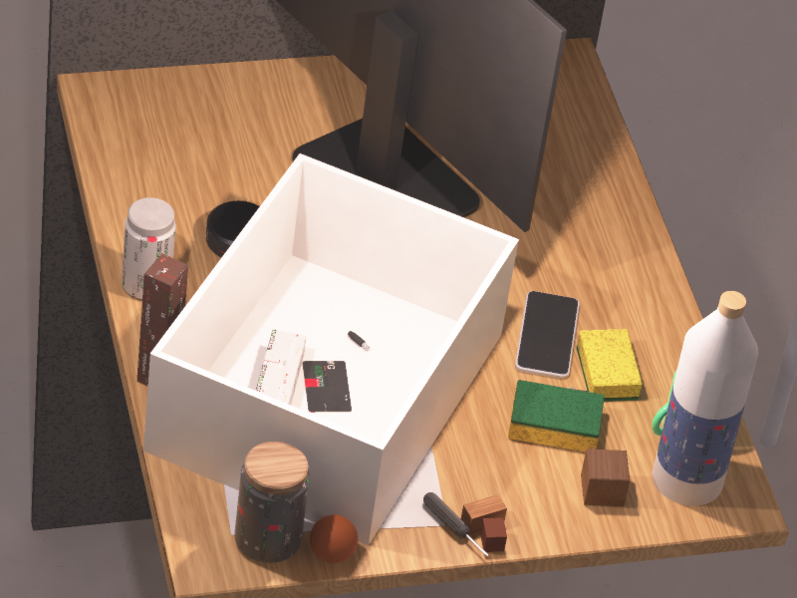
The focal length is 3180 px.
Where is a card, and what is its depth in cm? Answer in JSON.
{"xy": [327, 386], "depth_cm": 392.2}
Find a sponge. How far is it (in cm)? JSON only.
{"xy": [609, 364], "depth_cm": 396.0}
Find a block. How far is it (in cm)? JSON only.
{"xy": [482, 511], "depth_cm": 377.0}
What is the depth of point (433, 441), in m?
3.88
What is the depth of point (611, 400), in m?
3.96
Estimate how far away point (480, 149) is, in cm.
397.6
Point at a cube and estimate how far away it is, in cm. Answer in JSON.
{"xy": [605, 477], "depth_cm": 380.1}
